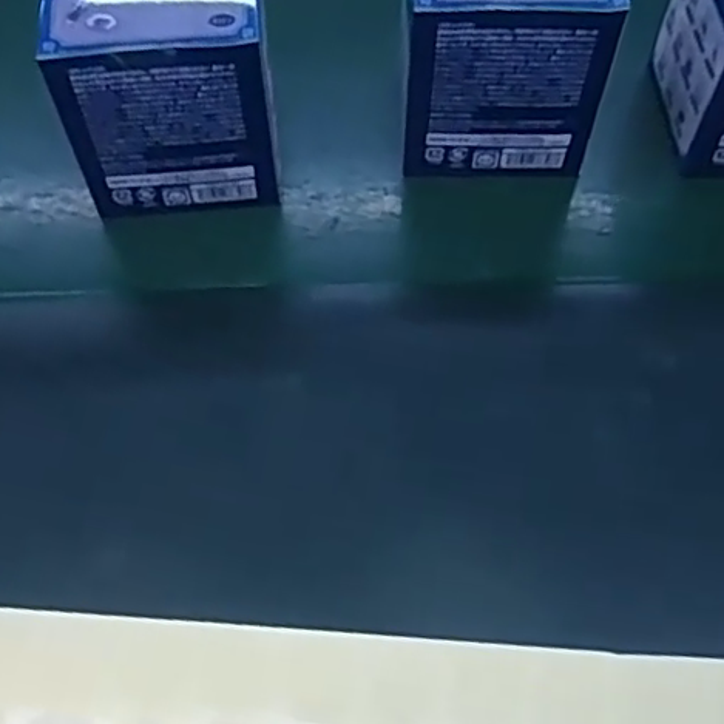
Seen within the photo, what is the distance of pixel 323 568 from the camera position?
1.024 ft

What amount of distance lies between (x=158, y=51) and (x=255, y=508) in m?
0.17

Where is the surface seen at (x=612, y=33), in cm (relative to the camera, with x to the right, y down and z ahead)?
(9.5, -12.5, 33.1)

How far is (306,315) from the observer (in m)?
0.37

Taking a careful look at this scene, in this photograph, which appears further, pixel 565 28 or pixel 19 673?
pixel 19 673

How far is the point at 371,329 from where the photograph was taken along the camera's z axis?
36.7cm

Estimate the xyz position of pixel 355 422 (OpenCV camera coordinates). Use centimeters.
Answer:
(-0.2, 2.3, 34.0)

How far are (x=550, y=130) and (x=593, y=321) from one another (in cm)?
8.4

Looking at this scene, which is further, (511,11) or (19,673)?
(19,673)

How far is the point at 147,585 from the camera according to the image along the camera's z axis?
30.4 centimetres

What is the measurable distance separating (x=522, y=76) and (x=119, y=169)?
0.17 m

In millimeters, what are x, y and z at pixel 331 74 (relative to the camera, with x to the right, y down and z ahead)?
(-19, -175, 529)

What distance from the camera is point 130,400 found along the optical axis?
34.5 cm

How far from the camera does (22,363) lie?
1.178 ft

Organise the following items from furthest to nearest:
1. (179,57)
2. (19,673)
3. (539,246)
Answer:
1. (19,673)
2. (539,246)
3. (179,57)

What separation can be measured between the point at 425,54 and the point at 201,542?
20.4cm

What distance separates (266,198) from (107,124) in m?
0.08

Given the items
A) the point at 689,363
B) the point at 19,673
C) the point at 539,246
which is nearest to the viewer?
the point at 689,363

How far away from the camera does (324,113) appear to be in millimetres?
538

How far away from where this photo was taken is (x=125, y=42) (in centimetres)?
31.5

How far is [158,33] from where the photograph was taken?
1.039ft

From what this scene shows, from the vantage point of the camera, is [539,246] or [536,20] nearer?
[536,20]
